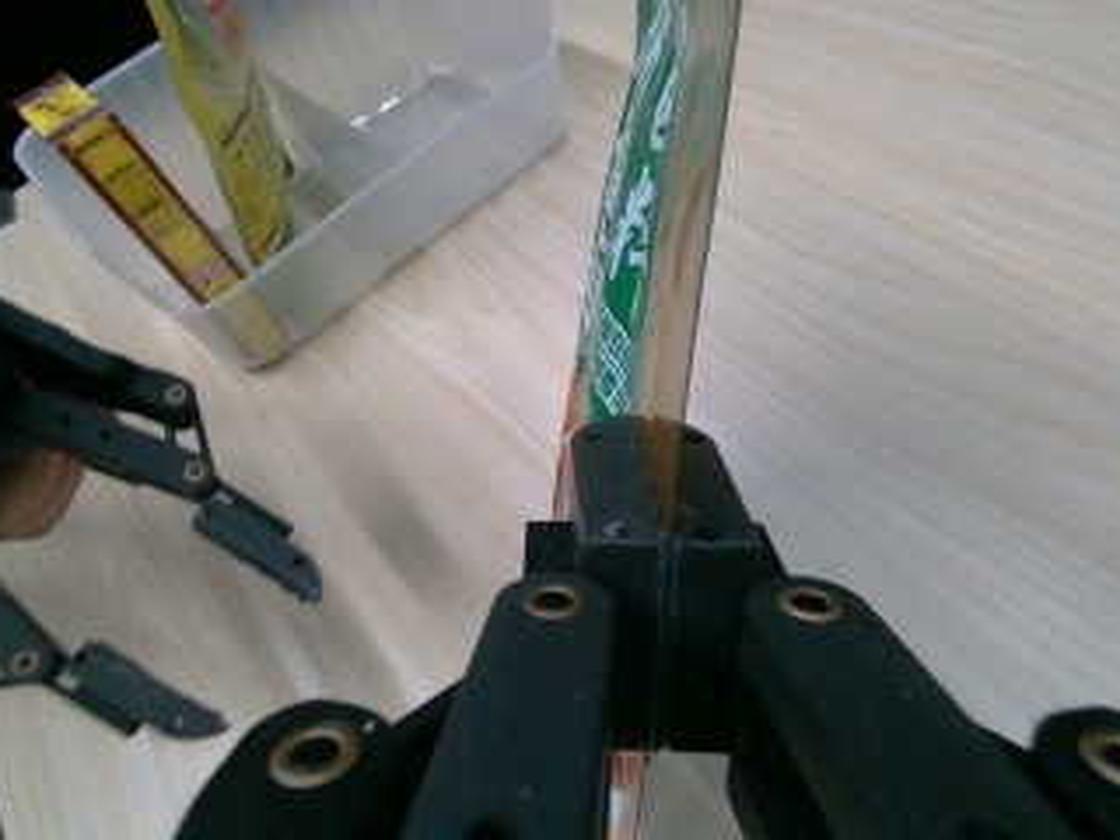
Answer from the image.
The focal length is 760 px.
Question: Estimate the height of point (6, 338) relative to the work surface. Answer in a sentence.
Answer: Its height is 12.9 cm.

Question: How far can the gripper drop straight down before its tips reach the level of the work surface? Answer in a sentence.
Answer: The tips are 14.5 cm up.

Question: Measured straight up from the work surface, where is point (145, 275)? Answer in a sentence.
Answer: It's 6.8 cm up.

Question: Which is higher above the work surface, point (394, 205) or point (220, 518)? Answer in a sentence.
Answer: Point (220, 518) is higher.

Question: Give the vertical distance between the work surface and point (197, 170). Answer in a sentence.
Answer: It's 3.5 cm up.

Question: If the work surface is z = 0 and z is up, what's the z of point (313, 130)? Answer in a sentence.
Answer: Its height is 2.3 cm.

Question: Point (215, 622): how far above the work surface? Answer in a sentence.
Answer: It's 0.0 cm up.

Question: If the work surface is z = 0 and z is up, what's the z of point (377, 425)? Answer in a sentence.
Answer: Its height is 0.0 cm.

